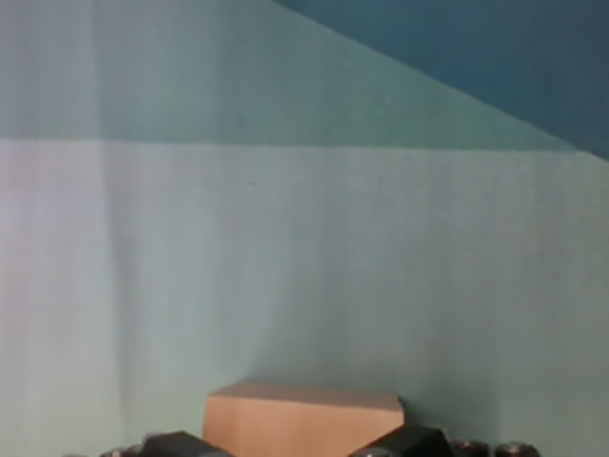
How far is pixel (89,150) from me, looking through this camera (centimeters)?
Roughly 31.8 cm.

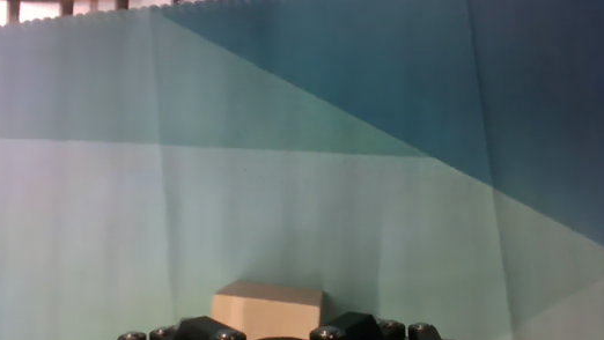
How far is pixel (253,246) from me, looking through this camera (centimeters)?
Roughly 34.2 cm.

